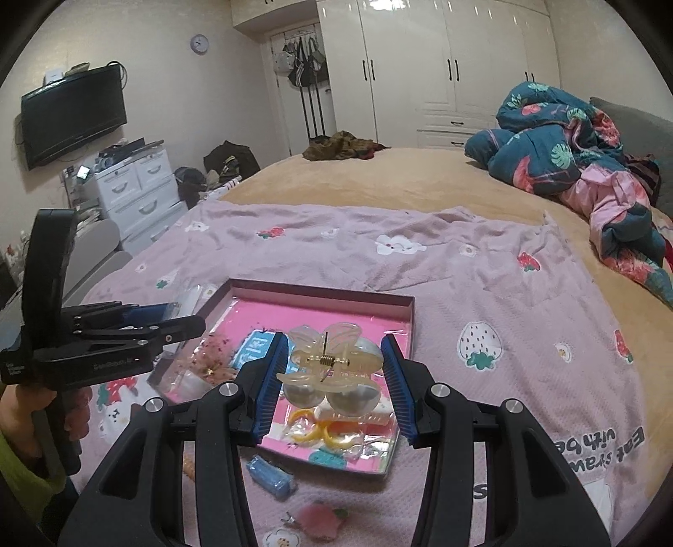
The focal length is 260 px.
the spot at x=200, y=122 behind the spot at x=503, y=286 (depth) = 1484 mm
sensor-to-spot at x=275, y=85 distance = 2584 mm
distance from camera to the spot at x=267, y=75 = 2491 mm
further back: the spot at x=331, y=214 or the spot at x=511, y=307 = the spot at x=331, y=214
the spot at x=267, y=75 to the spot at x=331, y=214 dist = 3196 mm
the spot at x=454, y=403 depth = 65 mm
